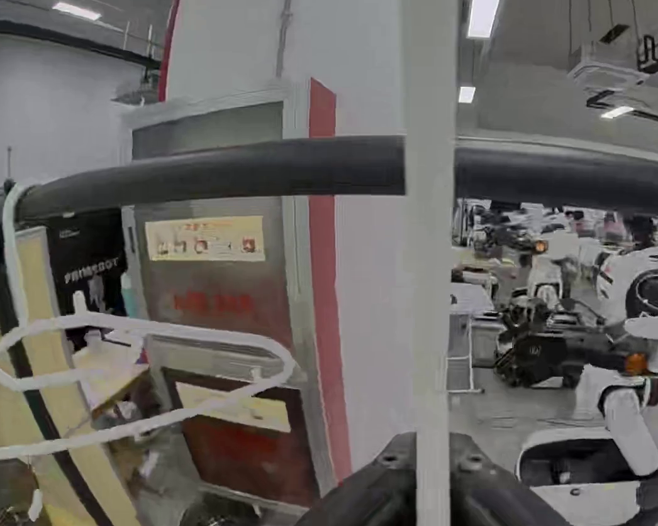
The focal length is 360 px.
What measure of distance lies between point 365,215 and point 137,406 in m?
1.297

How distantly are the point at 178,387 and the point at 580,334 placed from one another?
1.271 meters

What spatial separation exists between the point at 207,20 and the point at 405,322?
134.7cm

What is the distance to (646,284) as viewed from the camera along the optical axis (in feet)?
2.483

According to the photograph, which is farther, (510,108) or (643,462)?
(510,108)

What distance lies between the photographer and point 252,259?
999 millimetres

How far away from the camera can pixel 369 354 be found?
1.224 metres

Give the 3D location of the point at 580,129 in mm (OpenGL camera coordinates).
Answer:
(3949, 2345, -4598)

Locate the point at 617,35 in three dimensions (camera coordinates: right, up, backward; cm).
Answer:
(363.5, 334.6, -314.2)

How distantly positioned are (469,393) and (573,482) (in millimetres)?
1288

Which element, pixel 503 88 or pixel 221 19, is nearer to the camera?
pixel 221 19

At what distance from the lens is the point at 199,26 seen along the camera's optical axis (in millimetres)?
1162

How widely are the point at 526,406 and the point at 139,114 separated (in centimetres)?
268.1

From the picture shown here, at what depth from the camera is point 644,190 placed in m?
0.090

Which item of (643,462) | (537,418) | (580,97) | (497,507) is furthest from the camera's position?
(580,97)

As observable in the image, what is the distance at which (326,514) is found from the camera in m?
0.067

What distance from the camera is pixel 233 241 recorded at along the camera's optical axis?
100.8 centimetres

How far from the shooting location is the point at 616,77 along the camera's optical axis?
357.8 cm

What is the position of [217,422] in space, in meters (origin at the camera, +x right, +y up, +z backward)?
(-0.433, -0.560, -1.208)

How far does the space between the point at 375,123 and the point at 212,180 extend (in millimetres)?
982

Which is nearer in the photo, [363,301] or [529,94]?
[363,301]

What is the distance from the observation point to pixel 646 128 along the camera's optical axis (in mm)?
4044

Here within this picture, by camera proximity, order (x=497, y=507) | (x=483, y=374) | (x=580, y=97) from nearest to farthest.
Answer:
1. (x=497, y=507)
2. (x=483, y=374)
3. (x=580, y=97)
